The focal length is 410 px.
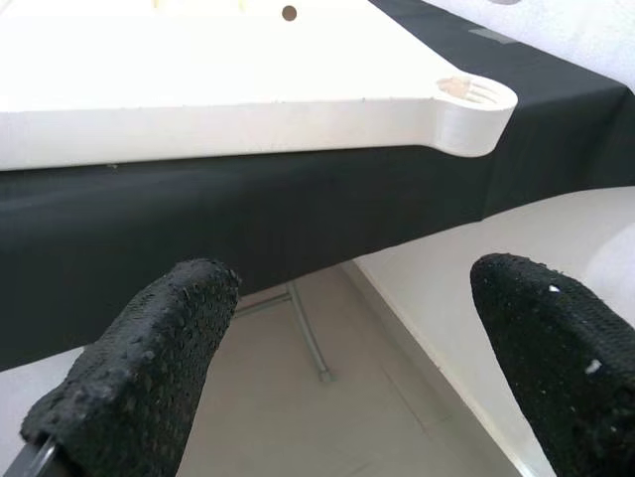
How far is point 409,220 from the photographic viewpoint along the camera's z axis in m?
0.297

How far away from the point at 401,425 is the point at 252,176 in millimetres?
805

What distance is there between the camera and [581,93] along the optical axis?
34.8 cm

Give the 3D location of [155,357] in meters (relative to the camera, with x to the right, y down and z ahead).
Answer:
(-0.026, 0.019, 0.062)

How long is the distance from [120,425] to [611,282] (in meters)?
0.511

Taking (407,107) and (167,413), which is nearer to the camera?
(167,413)

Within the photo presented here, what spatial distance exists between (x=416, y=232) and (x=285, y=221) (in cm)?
11.2

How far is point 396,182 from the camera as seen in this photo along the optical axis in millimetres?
271

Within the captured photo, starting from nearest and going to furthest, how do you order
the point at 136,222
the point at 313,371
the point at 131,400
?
the point at 131,400
the point at 136,222
the point at 313,371

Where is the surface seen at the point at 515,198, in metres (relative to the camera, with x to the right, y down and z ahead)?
(0.171, -0.034, 0.353)

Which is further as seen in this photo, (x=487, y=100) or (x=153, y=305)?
(x=487, y=100)

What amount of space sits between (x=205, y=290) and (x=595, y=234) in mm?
479

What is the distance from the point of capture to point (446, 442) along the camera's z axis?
83.1 centimetres

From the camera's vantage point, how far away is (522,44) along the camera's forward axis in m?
0.458

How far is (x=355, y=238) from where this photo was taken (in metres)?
0.281

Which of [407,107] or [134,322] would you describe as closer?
[134,322]

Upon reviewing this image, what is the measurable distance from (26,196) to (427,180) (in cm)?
23.6

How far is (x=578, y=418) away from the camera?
0.212 feet

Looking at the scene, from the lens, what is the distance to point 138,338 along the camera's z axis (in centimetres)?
6.3

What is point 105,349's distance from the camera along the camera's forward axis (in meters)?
0.061

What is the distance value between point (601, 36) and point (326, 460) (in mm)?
811

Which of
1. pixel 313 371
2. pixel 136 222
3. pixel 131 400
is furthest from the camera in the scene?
pixel 313 371

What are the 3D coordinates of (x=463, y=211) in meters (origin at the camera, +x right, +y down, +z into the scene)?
(0.113, -0.021, 0.321)
